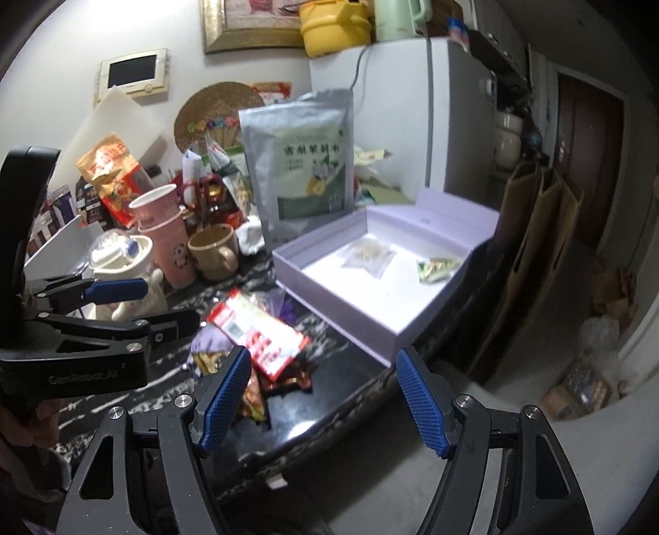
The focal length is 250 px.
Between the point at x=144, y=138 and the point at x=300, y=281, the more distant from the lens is the point at x=144, y=138.
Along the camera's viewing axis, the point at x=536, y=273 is 58.1cm out.
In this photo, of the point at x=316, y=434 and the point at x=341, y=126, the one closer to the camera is the point at x=316, y=434.
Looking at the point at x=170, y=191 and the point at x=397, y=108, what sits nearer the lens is the point at x=170, y=191.
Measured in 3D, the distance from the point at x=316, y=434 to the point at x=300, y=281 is 19.3cm.
